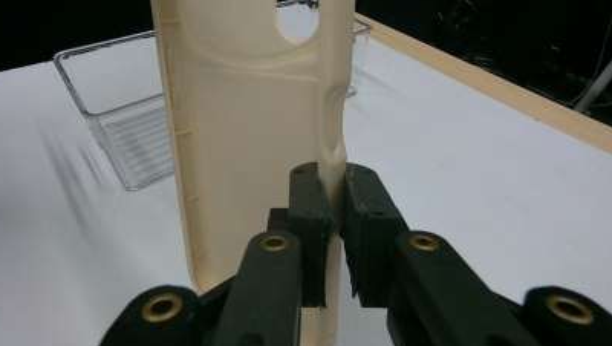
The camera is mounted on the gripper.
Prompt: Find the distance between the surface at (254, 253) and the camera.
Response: 6.5cm

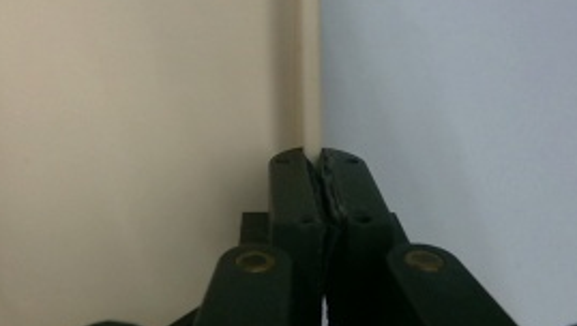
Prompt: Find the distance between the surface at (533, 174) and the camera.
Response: 17.9cm

